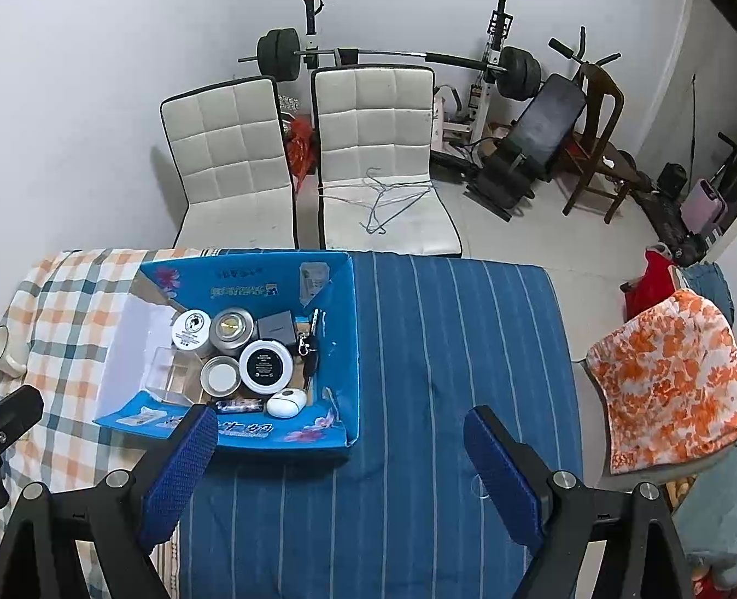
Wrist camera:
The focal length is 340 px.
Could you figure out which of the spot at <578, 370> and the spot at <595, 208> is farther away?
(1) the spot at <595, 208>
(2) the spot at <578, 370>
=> (1) the spot at <595, 208>
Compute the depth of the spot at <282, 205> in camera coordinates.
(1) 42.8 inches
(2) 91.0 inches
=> (1) 42.8 inches
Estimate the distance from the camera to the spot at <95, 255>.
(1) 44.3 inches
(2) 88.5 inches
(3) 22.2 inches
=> (3) 22.2 inches
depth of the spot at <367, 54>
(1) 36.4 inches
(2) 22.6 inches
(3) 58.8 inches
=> (3) 58.8 inches
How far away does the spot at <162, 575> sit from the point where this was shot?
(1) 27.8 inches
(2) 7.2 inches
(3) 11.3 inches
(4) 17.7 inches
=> (3) 11.3 inches
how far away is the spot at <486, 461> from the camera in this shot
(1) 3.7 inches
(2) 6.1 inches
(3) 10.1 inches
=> (1) 3.7 inches
